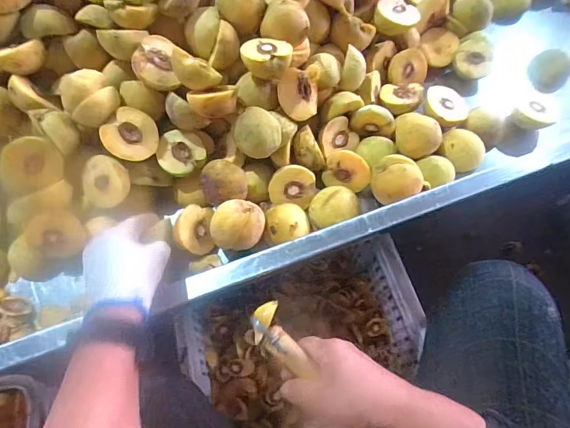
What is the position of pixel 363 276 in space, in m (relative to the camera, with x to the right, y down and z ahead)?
(0.153, 0.121, 0.725)

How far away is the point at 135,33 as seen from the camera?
0.439 metres

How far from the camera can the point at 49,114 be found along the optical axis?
1.363 ft

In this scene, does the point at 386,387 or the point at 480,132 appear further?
the point at 480,132

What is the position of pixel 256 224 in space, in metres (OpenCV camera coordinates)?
(-0.033, 0.012, 0.424)

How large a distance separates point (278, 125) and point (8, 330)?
0.379 metres

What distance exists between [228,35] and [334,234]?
0.271 metres

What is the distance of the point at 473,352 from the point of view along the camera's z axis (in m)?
0.394

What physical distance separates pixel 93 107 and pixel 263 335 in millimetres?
308

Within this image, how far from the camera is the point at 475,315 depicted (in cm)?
40.4

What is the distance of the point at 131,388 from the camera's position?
29.2 centimetres

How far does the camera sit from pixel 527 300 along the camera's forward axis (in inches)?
15.37

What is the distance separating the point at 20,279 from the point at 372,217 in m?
0.432

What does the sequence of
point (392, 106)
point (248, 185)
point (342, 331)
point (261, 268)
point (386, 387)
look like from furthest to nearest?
point (342, 331)
point (392, 106)
point (248, 185)
point (261, 268)
point (386, 387)

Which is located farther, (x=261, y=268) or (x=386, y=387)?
(x=261, y=268)

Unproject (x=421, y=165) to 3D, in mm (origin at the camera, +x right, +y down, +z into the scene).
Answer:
(176, -63, 479)

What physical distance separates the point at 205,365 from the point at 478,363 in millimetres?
410

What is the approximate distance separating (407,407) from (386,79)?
44.9cm

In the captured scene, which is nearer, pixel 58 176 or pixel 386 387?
pixel 386 387

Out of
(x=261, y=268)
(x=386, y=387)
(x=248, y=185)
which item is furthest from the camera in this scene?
(x=248, y=185)

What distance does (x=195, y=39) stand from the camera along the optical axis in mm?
462

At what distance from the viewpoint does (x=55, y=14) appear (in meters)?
0.427

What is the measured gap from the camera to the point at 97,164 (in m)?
0.436
